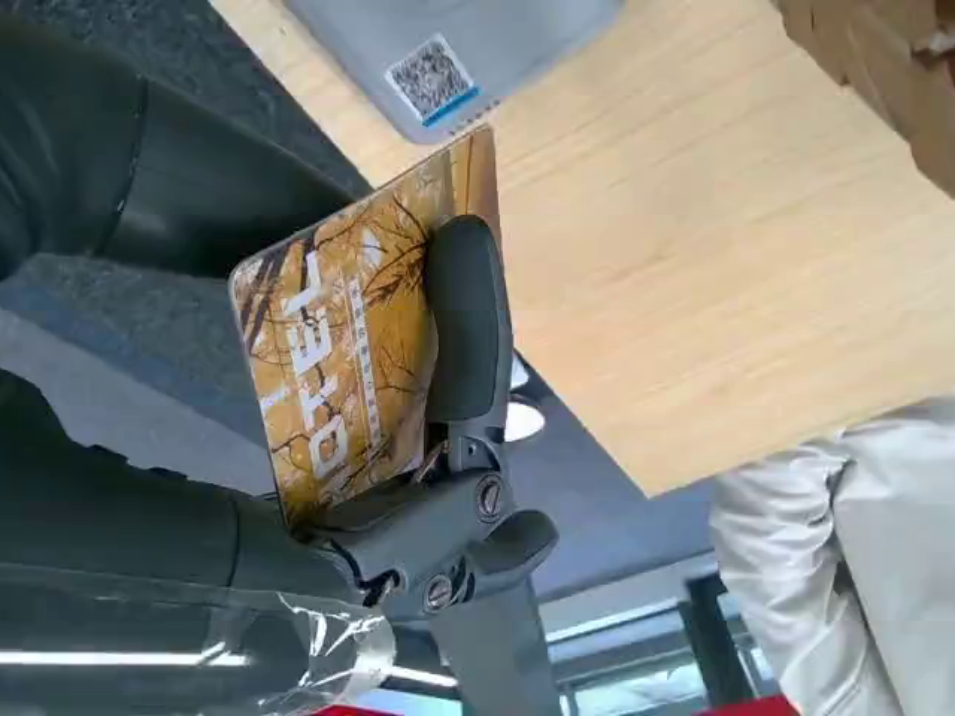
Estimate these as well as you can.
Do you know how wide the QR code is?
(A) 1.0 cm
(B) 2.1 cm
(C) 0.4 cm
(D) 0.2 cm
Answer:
(B)
